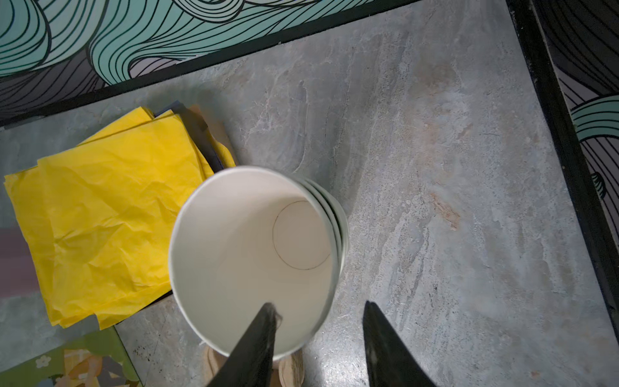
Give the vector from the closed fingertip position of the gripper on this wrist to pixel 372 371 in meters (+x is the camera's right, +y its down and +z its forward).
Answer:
(0.016, -0.004, -0.034)

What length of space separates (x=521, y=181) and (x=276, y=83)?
377mm

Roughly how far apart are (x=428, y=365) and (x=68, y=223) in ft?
1.642

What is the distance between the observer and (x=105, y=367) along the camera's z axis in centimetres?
31.5

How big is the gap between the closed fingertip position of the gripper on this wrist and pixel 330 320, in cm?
24.0

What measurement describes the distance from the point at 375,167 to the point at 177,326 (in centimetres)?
38.0

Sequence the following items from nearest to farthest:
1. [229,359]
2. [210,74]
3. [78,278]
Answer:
1. [229,359]
2. [78,278]
3. [210,74]

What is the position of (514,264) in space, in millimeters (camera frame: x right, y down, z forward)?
(250, 88, 278)

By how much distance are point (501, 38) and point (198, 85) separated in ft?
1.569

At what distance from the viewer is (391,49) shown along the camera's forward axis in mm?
336

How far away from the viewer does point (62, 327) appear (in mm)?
255

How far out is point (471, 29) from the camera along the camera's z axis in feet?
1.052

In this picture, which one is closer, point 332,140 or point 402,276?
point 402,276

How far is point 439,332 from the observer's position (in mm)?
282

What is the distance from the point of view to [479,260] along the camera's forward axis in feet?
0.934

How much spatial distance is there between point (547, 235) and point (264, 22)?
0.512m

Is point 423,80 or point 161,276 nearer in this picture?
point 161,276

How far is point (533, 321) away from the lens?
268 millimetres

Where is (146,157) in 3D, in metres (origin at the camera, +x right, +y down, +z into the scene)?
(-0.238, -0.042, 0.301)

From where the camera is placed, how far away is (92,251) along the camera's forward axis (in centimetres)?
27.9

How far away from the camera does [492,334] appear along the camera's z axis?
0.273 m

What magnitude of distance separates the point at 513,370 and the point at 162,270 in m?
0.461

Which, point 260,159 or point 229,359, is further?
point 260,159

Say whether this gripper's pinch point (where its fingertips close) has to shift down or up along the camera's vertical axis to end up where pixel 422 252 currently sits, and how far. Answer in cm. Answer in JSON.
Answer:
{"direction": "down", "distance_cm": 2.8}

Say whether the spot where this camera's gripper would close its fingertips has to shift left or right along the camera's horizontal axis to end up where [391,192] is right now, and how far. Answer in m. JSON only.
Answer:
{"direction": "right", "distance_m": 0.106}

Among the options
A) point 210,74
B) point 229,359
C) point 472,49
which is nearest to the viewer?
point 229,359

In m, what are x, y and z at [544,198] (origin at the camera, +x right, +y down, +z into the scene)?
(0.292, 0.009, 0.281)
